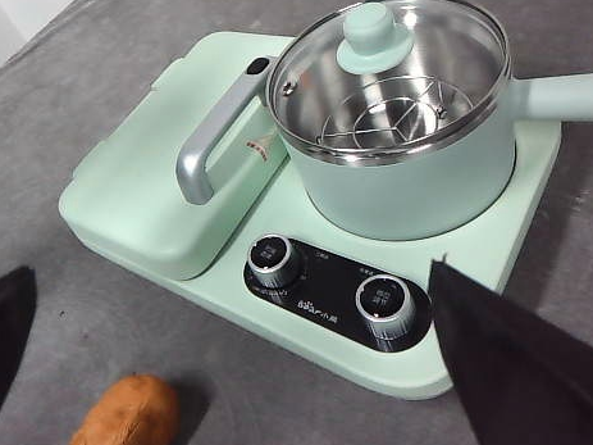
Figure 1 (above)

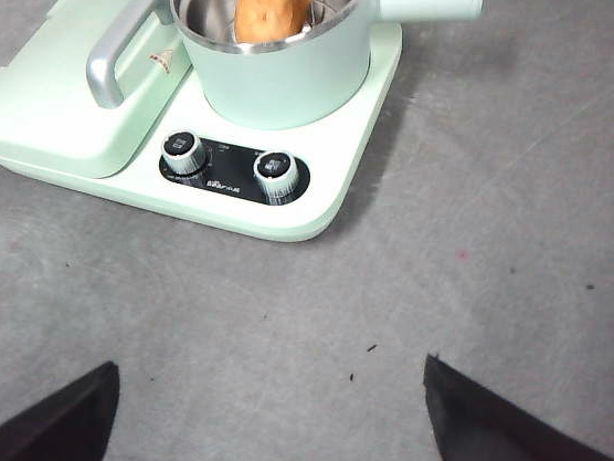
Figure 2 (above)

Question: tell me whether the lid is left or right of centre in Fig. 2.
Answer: left

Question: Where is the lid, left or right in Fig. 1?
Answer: right

